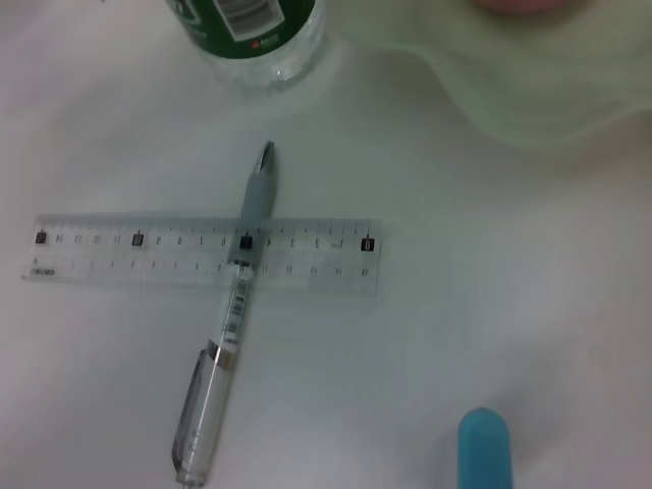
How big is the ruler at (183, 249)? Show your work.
Physical span ≈ 15.5 cm
Edges: (33, 243), (379, 257)
Span in the image = √((379 − 33)² + (257 − 243)²) = 346 px
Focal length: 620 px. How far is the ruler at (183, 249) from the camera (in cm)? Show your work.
Distance = focal length × physical span / span in the image = 620 × 15.5 / 346 = 27.8 cm
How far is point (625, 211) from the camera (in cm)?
23.6
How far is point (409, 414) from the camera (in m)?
0.228
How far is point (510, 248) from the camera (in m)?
0.239
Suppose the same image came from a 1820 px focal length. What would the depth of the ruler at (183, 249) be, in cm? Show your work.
Distance = focal length × physical span / span in the image = 1820 × 15.5 / 346 = 81.5 cm
